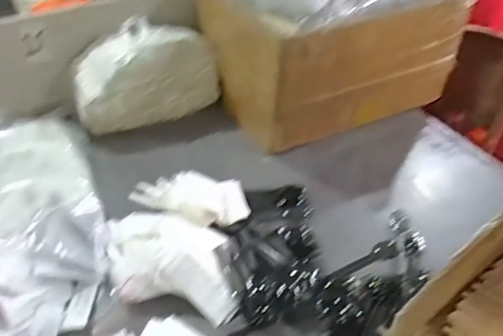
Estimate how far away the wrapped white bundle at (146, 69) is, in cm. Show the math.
Edge pixels: (73, 77), (218, 77)
Physical span ≈ 27.8 cm
Span in the image = 218 - 73 = 145 px
Focal length ≈ 450 px
Distance = focal length · physical span / span in the image = 450 · 27.8 / 145 = 86.3 cm
